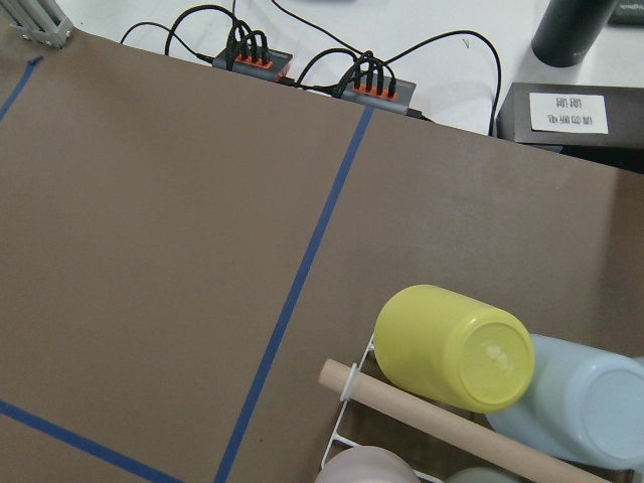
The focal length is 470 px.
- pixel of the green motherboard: not found
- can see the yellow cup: yes
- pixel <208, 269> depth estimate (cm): 44.6
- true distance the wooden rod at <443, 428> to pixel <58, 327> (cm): 37.6
